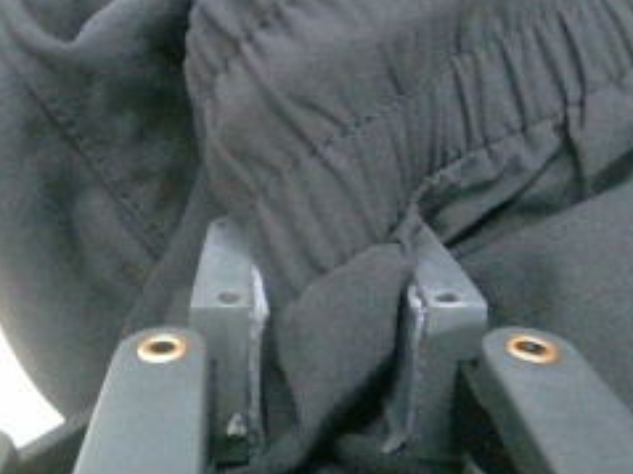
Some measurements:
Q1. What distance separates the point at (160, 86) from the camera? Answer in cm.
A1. 15.2 cm.

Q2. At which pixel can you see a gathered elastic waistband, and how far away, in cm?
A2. (385, 91), 9.5 cm

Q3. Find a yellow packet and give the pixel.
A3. I don't see a yellow packet.

